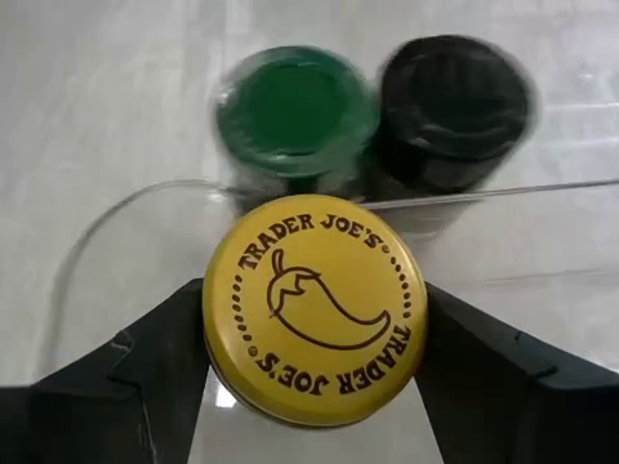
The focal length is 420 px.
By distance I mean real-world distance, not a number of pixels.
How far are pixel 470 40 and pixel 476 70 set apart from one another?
0.012 metres

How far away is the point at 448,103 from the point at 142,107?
0.190m

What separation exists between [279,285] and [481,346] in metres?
0.039

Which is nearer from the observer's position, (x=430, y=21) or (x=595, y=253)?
(x=595, y=253)

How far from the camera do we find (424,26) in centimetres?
27.7

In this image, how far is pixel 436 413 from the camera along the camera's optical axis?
0.301ft

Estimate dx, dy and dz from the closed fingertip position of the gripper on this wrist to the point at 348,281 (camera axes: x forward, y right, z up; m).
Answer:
(-0.020, 0.007, 0.008)

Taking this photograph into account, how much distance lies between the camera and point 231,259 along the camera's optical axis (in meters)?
0.090

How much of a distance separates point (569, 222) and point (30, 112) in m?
0.310

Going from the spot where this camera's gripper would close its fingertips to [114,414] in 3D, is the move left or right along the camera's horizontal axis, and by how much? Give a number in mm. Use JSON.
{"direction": "left", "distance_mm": 24}

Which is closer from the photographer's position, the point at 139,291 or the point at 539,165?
the point at 139,291

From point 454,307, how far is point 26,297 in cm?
20.4

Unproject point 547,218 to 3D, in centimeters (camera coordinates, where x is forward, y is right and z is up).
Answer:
(22.7, 12.2, 0.7)

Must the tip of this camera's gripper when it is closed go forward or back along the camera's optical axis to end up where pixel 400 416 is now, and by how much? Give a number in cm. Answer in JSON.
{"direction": "forward", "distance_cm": 7.7}

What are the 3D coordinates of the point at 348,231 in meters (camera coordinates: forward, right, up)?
(0.095, 0.009, 0.000)

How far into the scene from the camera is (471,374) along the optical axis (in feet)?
0.259

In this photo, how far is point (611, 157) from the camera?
9.57 inches

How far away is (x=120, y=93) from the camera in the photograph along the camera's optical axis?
0.816 ft

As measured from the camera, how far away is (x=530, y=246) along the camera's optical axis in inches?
8.69

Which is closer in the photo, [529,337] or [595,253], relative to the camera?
[529,337]

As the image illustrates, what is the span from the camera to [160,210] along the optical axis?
0.722ft

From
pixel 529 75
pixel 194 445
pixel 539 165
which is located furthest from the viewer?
pixel 529 75

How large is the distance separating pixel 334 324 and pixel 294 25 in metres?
0.243

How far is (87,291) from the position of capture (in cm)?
20.1

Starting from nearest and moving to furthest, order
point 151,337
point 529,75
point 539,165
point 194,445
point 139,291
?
point 151,337, point 194,445, point 139,291, point 539,165, point 529,75

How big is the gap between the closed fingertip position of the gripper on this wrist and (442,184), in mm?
54

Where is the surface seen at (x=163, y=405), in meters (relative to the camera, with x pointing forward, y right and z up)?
(0.063, -0.023, -0.027)
